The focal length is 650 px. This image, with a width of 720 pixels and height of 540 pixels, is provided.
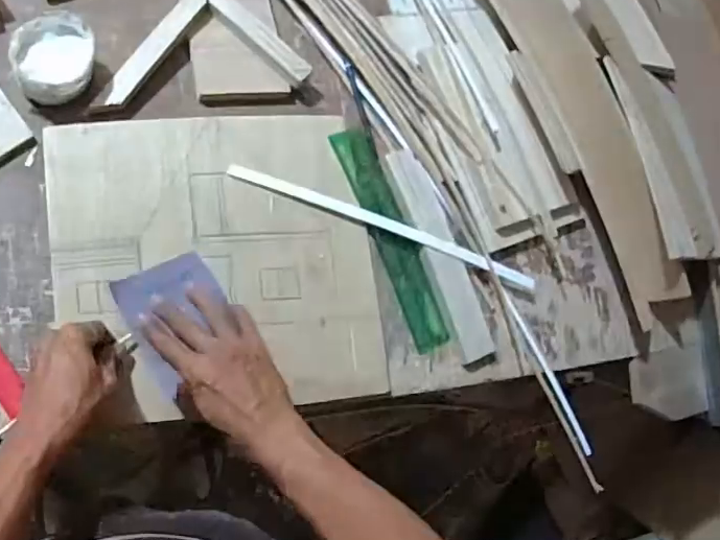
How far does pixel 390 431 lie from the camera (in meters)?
1.54

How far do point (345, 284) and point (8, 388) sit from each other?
1.170 ft

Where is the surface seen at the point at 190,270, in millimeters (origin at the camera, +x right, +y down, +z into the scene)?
(-166, 0, 614)

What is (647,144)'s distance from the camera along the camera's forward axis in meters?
0.79

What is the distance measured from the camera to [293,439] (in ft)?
1.69

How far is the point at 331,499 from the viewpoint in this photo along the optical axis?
47.6cm

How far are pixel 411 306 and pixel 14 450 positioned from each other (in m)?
0.44

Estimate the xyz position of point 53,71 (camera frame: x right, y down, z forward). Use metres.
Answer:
(-0.292, -0.206, 0.569)

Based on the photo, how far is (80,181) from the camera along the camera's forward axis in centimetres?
59.4

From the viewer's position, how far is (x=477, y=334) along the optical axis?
2.389ft

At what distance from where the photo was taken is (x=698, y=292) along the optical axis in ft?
3.20

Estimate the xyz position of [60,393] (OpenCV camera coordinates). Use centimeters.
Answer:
(-23.1, 9.6, 45.6)

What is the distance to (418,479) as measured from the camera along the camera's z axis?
61.23 inches

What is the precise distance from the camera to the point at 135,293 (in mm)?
583
